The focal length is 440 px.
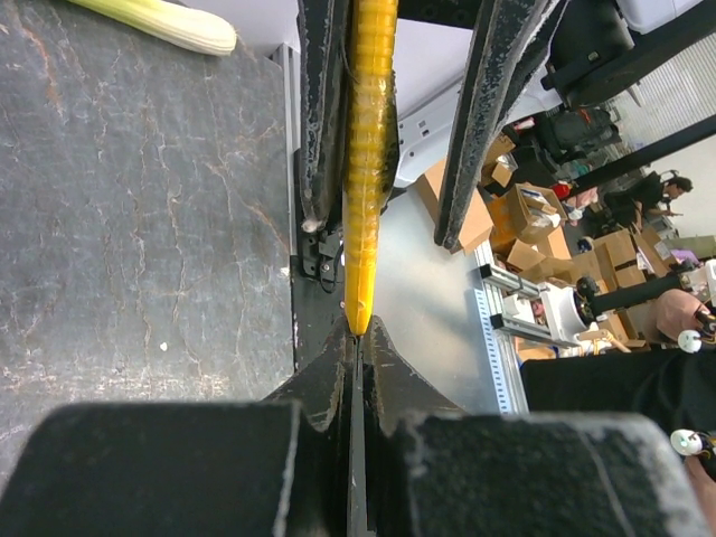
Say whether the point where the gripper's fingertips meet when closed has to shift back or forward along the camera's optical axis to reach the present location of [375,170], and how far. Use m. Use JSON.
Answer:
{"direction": "back", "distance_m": 0.042}

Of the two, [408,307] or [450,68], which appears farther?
[450,68]

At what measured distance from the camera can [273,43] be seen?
70.3 centimetres

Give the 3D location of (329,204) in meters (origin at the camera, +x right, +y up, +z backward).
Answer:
(-0.009, 0.016, -0.108)

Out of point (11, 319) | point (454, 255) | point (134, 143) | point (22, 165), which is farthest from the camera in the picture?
point (454, 255)

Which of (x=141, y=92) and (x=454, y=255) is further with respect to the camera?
(x=454, y=255)

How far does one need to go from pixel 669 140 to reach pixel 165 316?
15.203ft

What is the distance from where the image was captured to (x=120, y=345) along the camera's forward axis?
1.233ft

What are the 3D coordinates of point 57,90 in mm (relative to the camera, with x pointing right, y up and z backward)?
(-293, 171, -413)

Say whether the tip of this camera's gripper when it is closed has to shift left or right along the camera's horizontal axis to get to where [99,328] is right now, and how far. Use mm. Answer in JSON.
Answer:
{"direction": "left", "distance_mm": 223}

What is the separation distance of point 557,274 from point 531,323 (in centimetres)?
183.1

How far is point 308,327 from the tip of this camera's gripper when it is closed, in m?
0.397

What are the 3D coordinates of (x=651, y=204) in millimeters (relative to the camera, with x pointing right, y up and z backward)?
(2820, 643, -4274)

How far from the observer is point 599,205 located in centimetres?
454.4

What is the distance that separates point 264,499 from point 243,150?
0.582 metres

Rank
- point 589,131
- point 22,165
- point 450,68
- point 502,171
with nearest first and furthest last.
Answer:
point 22,165, point 450,68, point 502,171, point 589,131

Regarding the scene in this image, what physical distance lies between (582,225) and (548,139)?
1282 millimetres

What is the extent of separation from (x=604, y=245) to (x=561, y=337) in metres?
3.096

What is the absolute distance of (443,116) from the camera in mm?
468

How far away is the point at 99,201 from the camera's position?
40.6cm

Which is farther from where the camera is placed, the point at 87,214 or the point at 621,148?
the point at 621,148

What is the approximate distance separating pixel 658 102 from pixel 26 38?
468.6 centimetres

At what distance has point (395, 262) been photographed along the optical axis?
2.396 ft

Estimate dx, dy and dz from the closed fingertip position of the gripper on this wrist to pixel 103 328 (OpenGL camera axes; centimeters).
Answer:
(-22.0, -3.1, -22.1)

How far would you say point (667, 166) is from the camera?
13.901 ft

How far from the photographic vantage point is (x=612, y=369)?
1.022m

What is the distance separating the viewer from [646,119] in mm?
3905
